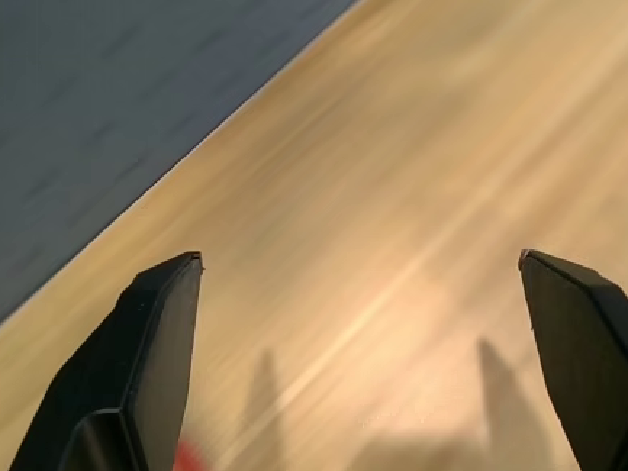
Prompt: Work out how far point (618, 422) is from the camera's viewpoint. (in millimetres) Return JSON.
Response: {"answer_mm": 86}

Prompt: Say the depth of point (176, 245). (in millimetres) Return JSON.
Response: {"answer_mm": 258}

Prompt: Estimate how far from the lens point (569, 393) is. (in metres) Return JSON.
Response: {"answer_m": 0.105}

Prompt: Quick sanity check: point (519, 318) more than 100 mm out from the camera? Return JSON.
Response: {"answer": true}

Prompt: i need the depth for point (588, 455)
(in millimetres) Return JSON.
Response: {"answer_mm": 97}

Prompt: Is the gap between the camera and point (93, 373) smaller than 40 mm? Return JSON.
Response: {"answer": false}

